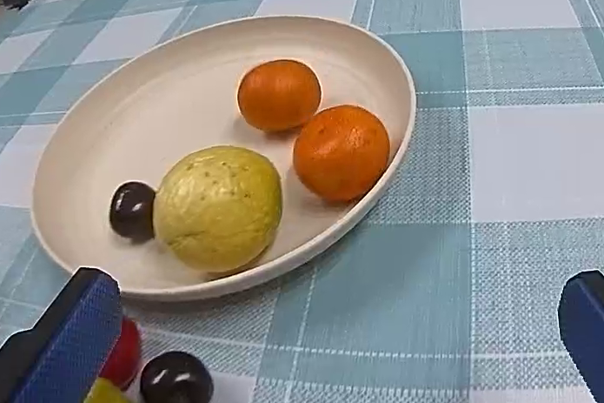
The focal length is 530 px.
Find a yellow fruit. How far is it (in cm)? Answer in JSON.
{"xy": [216, 212], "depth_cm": 18.1}
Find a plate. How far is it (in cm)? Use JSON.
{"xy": [173, 103], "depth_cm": 30.6}
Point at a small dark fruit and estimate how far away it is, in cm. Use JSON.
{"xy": [177, 386], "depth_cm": 15.5}
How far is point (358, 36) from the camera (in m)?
0.287
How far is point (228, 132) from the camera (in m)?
0.278
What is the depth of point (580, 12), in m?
0.319
